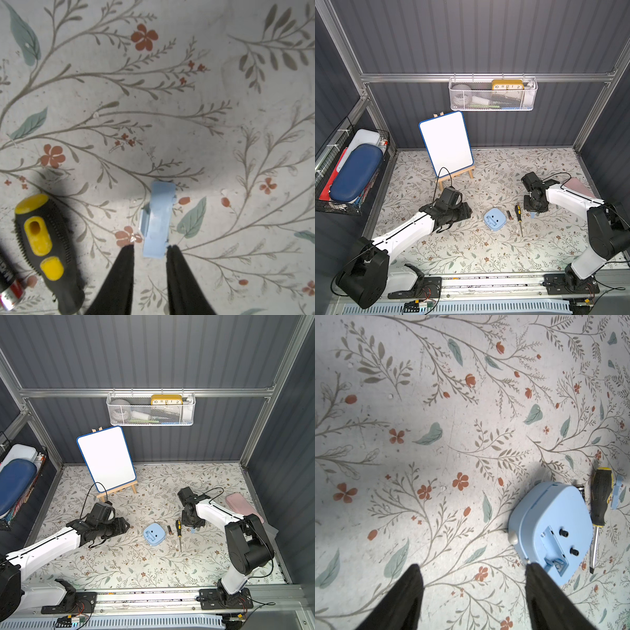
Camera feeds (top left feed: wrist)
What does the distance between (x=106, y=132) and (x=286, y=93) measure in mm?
123

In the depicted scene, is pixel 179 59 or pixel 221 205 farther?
pixel 221 205

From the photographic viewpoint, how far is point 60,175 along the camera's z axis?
11.9cm

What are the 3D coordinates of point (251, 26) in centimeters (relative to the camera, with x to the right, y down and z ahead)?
(5.8, -7.6, 10.9)

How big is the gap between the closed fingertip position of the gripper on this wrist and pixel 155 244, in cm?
4.3

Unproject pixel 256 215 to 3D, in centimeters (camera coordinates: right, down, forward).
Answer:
(7.6, 4.1, 13.9)

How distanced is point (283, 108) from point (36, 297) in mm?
226

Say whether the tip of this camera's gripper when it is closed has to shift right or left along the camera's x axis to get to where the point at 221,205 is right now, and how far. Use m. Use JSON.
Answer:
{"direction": "right", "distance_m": 0.050}

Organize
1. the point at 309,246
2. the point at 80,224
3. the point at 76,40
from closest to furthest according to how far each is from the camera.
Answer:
1. the point at 76,40
2. the point at 80,224
3. the point at 309,246

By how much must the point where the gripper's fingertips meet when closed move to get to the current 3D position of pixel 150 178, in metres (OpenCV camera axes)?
(-0.003, -0.035, 0.029)

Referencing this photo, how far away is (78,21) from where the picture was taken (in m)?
0.10

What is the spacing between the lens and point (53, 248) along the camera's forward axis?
0.346ft

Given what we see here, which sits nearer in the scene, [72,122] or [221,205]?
[72,122]

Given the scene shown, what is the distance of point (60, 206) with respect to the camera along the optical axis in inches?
4.87

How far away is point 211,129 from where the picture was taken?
12.1 centimetres

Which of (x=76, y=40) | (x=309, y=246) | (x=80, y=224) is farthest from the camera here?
(x=309, y=246)

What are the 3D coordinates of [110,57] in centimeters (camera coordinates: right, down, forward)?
(-2.9, -5.7, 10.6)

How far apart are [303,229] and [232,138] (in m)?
0.10

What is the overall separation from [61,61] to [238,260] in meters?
0.18

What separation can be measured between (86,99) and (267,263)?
0.18m

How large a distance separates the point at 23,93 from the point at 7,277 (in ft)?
0.39

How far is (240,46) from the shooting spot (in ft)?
0.36

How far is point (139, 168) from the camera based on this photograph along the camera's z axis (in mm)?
123

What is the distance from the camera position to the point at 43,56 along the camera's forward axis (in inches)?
4.03

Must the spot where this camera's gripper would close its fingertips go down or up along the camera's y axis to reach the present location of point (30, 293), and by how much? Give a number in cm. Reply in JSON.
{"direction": "down", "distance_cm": 5.0}

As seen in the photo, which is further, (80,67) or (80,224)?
(80,224)

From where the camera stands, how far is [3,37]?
0.10 m
